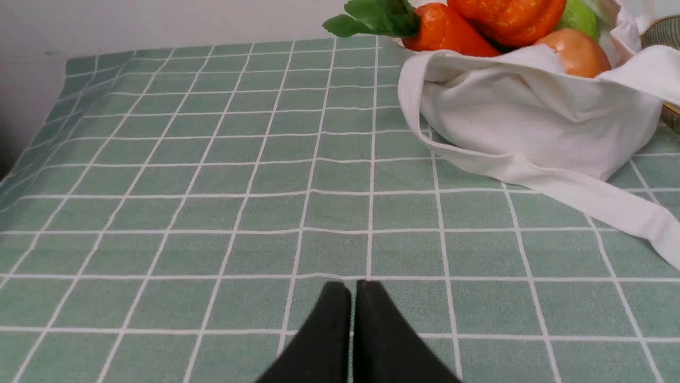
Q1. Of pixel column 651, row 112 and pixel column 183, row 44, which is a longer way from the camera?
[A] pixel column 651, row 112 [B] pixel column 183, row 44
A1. [B]

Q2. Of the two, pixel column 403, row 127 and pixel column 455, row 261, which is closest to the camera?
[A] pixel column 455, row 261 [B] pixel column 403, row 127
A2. [A]

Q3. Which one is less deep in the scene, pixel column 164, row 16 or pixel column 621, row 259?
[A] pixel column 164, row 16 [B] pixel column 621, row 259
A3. [B]

